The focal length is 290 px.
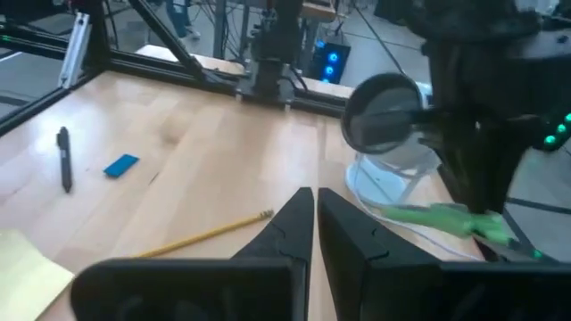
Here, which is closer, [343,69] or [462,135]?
[462,135]

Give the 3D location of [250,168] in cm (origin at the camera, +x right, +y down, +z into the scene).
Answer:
(-5.5, 1.7, 45.8)

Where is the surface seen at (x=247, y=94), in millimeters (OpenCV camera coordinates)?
(-79, -136, 613)

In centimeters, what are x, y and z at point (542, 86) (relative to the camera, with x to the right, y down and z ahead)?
(14.7, -4.1, 16.3)

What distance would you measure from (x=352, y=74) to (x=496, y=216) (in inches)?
124.50

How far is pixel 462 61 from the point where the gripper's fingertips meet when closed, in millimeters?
162

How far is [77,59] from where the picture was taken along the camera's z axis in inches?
21.69

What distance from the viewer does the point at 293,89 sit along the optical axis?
2.125ft

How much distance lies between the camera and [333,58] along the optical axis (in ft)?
8.071

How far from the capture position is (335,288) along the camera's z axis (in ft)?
0.269

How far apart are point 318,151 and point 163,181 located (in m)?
0.267

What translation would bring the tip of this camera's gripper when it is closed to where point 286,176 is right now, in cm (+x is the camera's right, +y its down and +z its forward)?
(-0.8, 1.0, 35.1)

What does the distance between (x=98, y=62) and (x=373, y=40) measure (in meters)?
4.496

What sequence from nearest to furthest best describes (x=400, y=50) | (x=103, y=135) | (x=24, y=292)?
(x=24, y=292)
(x=103, y=135)
(x=400, y=50)

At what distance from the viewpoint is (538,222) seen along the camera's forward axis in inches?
69.58

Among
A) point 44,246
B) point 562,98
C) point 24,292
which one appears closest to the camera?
point 562,98

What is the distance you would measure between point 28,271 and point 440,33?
0.389 meters

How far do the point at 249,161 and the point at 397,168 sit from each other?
8.88 inches

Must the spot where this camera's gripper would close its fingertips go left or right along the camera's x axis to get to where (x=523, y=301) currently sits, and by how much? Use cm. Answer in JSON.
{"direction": "right", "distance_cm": 1.9}

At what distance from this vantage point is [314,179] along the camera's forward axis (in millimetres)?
467

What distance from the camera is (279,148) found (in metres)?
0.516

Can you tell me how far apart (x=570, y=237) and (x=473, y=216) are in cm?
221.5

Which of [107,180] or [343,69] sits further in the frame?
[343,69]

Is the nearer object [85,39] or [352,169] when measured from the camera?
[352,169]

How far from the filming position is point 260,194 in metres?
0.418

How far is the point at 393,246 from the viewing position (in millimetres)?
63

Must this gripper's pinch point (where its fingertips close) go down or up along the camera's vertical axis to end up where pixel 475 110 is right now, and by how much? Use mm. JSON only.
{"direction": "up", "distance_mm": 52}
